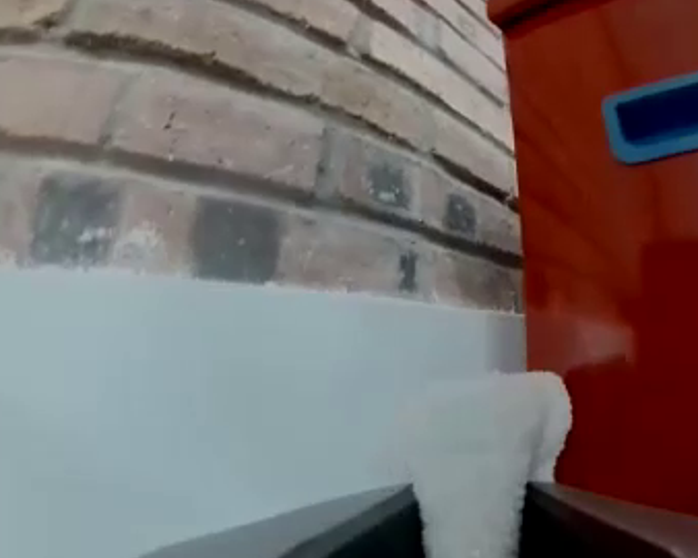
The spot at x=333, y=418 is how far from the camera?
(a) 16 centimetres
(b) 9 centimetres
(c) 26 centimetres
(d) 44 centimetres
a
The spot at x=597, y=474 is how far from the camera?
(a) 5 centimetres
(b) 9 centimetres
b
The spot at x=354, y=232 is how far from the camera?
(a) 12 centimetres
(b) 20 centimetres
b
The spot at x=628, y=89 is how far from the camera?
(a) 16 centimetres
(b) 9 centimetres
b
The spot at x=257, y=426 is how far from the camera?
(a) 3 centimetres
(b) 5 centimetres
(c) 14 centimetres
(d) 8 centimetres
c
